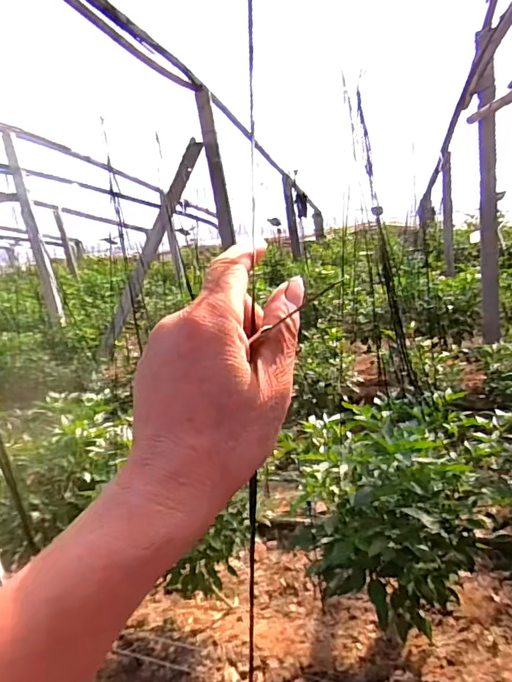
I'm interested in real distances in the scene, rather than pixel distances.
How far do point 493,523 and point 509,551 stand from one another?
0.405 metres

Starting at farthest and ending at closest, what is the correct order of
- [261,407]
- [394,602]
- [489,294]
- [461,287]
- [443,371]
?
1. [461,287]
2. [489,294]
3. [443,371]
4. [394,602]
5. [261,407]

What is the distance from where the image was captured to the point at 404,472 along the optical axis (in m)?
1.347

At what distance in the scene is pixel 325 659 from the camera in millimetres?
1622

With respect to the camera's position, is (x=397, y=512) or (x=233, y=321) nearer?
(x=233, y=321)

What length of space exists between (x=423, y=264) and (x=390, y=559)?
5.670 ft

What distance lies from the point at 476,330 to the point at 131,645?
216.6 centimetres

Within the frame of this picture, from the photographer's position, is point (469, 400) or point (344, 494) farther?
point (469, 400)

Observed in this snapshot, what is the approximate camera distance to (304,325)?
2.949 m

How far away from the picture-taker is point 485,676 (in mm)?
1444

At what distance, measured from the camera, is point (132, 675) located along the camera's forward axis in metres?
1.647

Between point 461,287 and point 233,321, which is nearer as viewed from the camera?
point 233,321

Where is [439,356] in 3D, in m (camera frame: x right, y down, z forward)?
(0.907, 0.077, 2.349)

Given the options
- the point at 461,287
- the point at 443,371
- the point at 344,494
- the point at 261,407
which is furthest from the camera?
the point at 461,287

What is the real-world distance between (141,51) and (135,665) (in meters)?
2.430

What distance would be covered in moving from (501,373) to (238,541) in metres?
1.313

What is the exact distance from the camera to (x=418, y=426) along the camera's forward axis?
5.057 ft

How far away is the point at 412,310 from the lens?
8.656 ft

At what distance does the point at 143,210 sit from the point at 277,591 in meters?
1.904

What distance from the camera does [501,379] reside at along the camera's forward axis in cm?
205.3

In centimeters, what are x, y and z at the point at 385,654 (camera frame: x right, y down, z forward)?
(42.9, 104.4, 158.3)

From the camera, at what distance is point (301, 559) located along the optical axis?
2000 mm

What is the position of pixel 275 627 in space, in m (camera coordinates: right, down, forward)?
(0.073, 1.069, 1.776)
